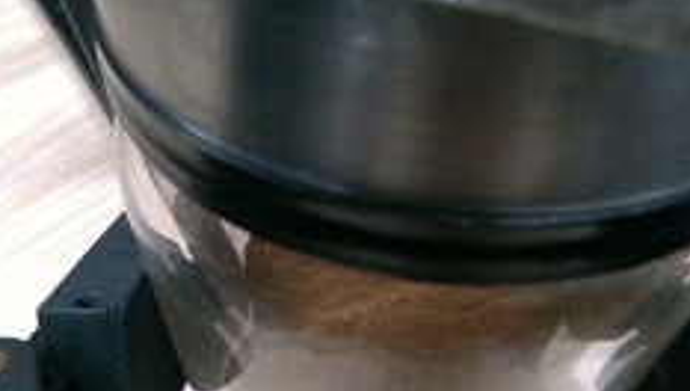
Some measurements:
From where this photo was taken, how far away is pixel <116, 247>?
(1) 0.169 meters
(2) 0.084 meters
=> 2
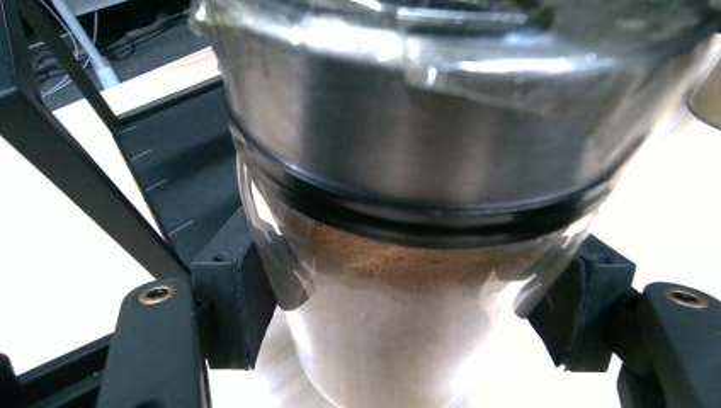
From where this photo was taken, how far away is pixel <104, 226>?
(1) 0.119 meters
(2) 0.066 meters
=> 1
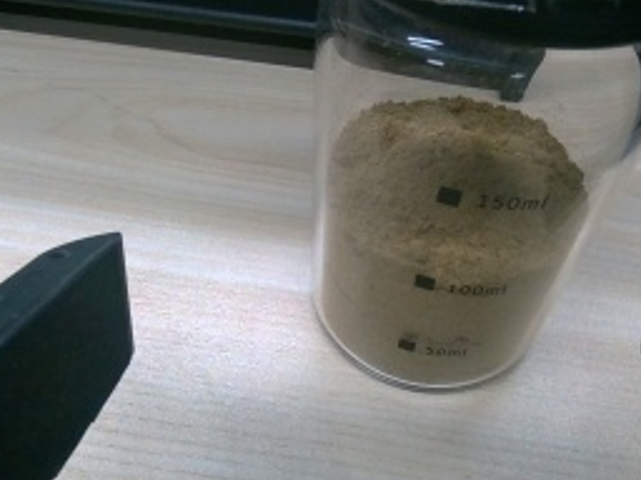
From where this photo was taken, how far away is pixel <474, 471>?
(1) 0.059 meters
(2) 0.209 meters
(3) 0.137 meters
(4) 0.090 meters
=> 3
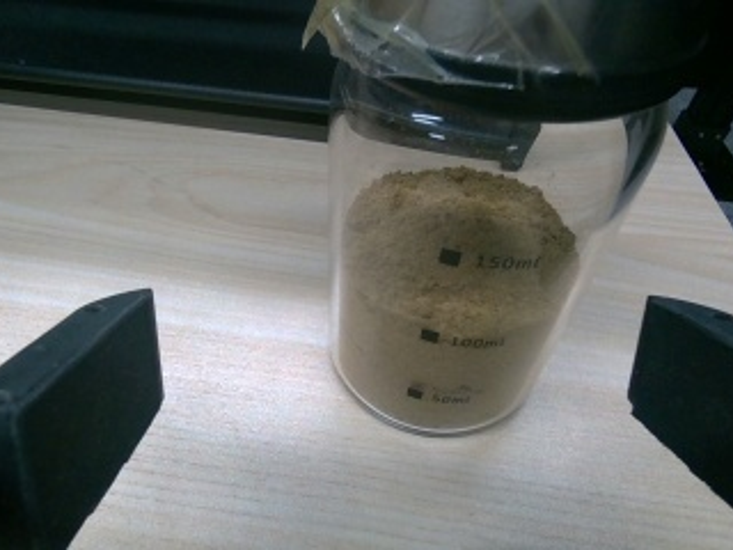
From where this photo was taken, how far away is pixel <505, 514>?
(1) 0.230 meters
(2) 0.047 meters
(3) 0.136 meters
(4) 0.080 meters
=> 3
